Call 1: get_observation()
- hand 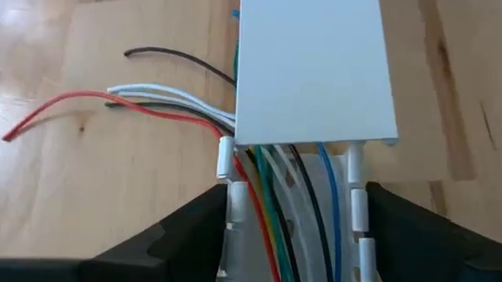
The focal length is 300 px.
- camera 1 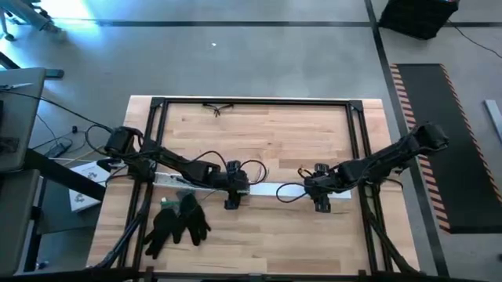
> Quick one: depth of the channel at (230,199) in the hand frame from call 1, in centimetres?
9.9 cm
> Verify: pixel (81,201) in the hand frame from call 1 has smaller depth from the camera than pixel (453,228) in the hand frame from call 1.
no
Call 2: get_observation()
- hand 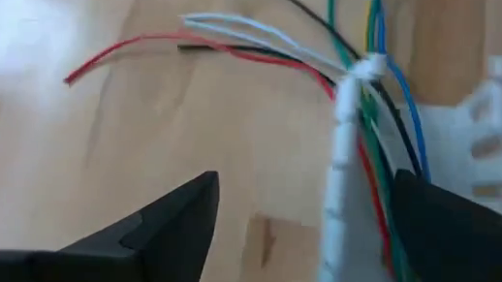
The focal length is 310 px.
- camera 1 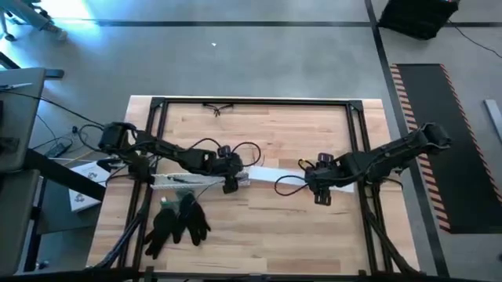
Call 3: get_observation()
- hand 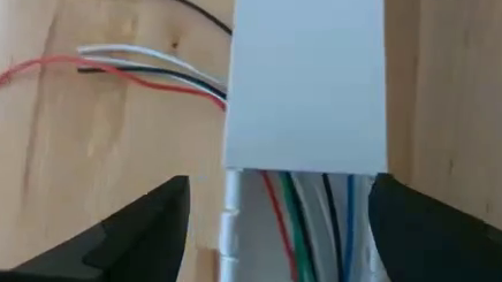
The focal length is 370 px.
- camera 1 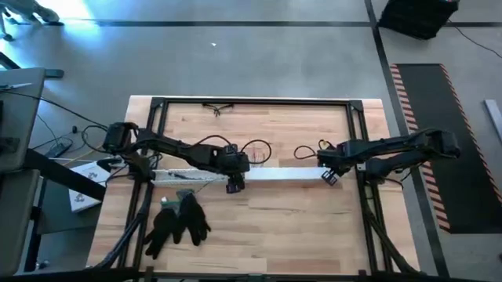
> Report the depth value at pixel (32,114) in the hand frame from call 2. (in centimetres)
17.3 cm
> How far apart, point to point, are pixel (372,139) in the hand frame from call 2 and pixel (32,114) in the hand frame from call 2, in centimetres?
17.3 cm
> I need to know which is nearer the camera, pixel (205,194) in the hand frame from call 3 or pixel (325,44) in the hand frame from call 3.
pixel (325,44) in the hand frame from call 3
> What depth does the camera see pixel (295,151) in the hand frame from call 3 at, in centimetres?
11.2 cm
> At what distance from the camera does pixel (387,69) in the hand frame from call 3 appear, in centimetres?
16.2 cm
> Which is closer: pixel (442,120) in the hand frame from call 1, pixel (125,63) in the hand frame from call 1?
pixel (442,120) in the hand frame from call 1
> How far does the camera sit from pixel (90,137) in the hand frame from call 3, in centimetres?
17.6 cm
